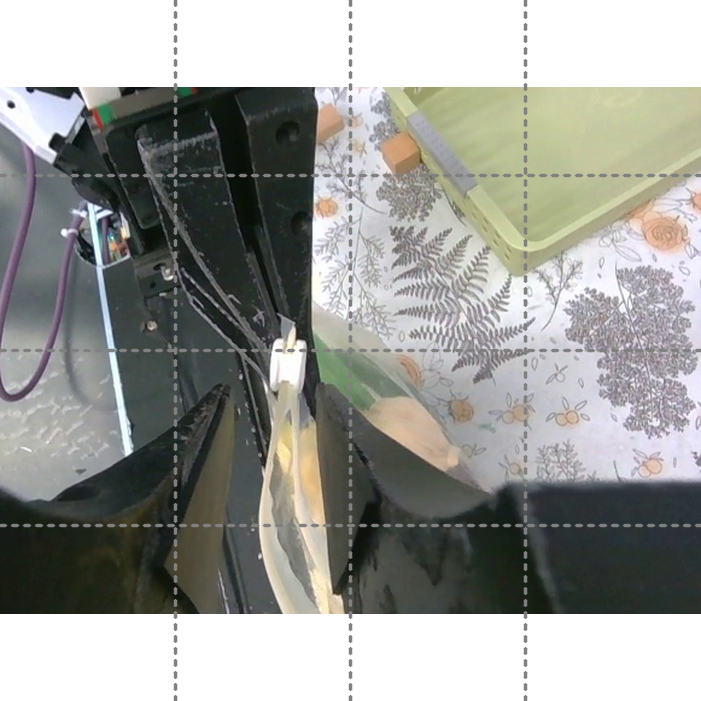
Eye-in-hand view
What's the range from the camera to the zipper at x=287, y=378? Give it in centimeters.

Depth: 18.6 centimeters.

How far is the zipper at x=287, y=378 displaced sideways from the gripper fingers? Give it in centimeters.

Close to 0.5 centimeters to the right.

